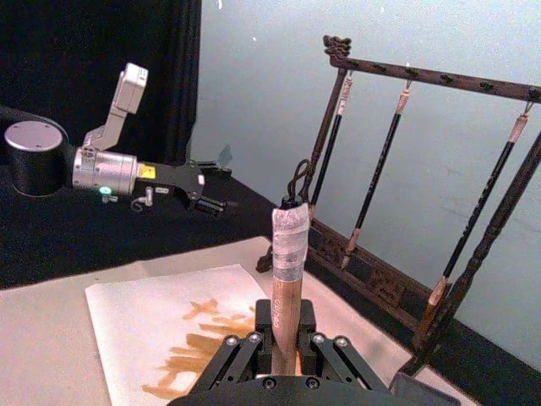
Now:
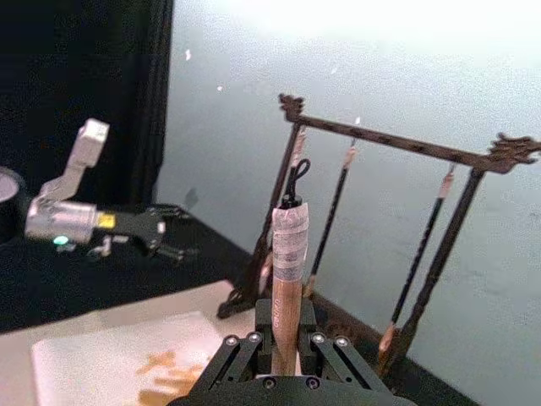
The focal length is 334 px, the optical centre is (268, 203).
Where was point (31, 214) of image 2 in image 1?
[76, 164]
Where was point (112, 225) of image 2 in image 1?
[153, 176]
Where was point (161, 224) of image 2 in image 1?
[200, 176]
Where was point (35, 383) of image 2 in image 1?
[90, 323]
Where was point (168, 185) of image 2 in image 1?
[201, 143]
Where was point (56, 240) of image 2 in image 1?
[101, 190]
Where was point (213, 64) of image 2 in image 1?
[248, 9]
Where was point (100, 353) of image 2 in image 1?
[147, 299]
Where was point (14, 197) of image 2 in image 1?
[59, 147]
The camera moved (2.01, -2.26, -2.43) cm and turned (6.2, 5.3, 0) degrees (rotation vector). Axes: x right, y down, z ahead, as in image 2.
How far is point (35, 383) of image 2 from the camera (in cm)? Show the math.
Same point in image 1: (90, 323)
Lens distortion: small
Corrected for the turn = (90, 323) rotated by (-6.2, -5.3, 0) degrees = (38, 374)
Parallax in y = 374 − 383 = -9 px, too small to triangulate
Depth ≈ 36.3 cm
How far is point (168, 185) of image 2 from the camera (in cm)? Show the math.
Same point in image 1: (201, 143)
Lens distortion: small
Corrected for the turn = (201, 143) rotated by (-6.2, -5.3, 0) degrees = (169, 179)
Parallax in y = 179 − 185 = -6 px, too small to triangulate
Depth ≈ 110.7 cm
